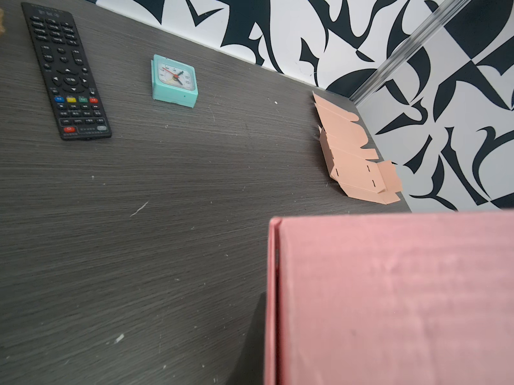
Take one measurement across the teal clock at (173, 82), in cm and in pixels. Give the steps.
Real size ≈ 6.4 cm
Edges: (169, 102), (178, 62)
Size in the image = √((178 - 169)² + (102 - 62)²) = 41 px
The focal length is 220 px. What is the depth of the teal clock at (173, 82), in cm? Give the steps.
Distance = focal length × real size / size in the image = 220 × 6.4 / 41 = 34.3 cm
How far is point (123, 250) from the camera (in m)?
0.220
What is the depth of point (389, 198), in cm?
55.2
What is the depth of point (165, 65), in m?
0.323
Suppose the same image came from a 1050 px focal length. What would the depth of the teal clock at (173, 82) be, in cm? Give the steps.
Distance = focal length × real size / size in the image = 1050 × 6.4 / 41 = 163.9 cm
